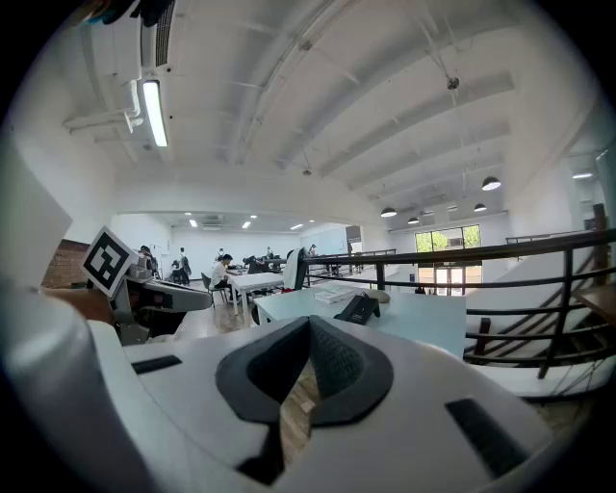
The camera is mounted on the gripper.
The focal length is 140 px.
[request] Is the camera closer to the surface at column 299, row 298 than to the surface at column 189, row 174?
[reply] yep
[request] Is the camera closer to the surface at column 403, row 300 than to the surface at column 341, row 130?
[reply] yep
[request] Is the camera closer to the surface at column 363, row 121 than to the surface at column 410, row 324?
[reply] nope
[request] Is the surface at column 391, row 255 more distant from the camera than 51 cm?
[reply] yep
